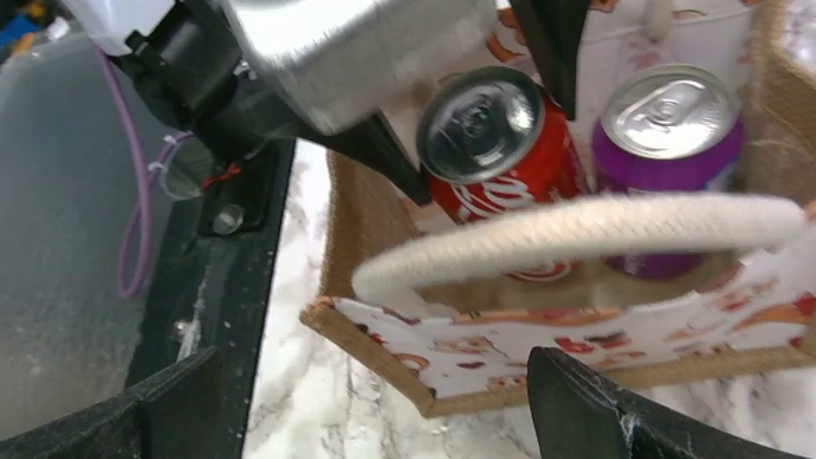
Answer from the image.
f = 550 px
lateral correction for the purple can at 669,121: Right: 13 centimetres
gripper advance needed to reach the bag at 412,357: 6 centimetres
the purple can at 669,121 offset from the gripper tips along pointing direction: 13 centimetres
the red can at 489,135 offset from the gripper tips along pointing direction: 10 centimetres
